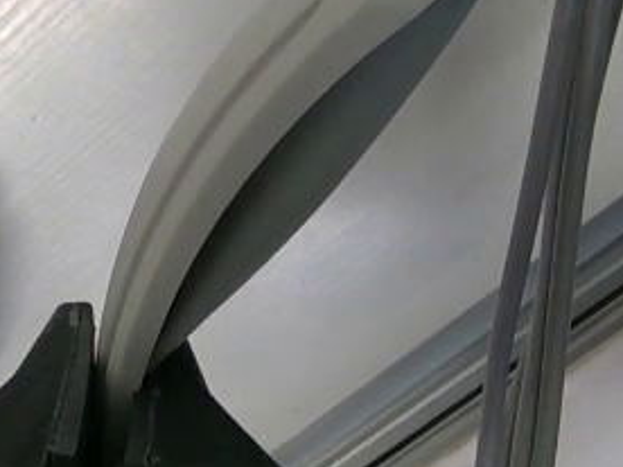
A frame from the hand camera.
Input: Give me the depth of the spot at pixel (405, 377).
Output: 36.6 cm
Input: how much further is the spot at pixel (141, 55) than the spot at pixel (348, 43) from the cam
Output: 20.1 cm
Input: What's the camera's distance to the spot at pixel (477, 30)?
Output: 31.7 cm
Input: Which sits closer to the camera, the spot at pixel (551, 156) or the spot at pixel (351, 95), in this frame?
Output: the spot at pixel (351, 95)
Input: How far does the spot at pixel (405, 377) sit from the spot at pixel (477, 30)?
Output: 13.8 cm
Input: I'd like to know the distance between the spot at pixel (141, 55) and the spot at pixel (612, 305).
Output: 20.4 cm
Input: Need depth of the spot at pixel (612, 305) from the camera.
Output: 36.4 cm
